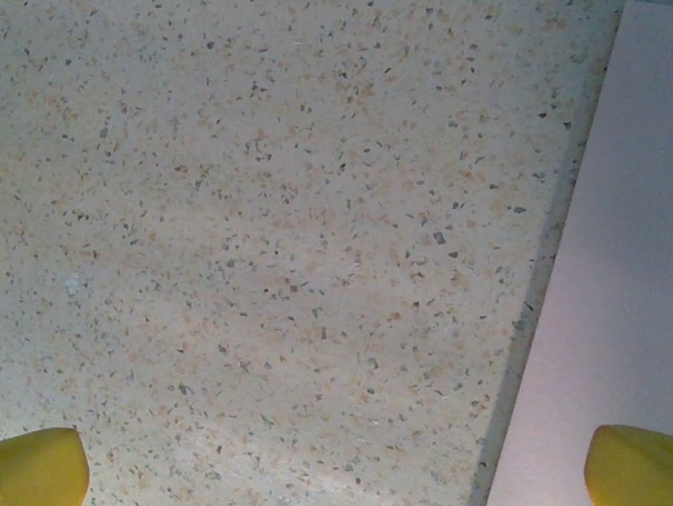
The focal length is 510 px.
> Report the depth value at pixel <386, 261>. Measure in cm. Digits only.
18.6
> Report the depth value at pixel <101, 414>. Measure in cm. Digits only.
22.5
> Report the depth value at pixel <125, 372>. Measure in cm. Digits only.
22.1
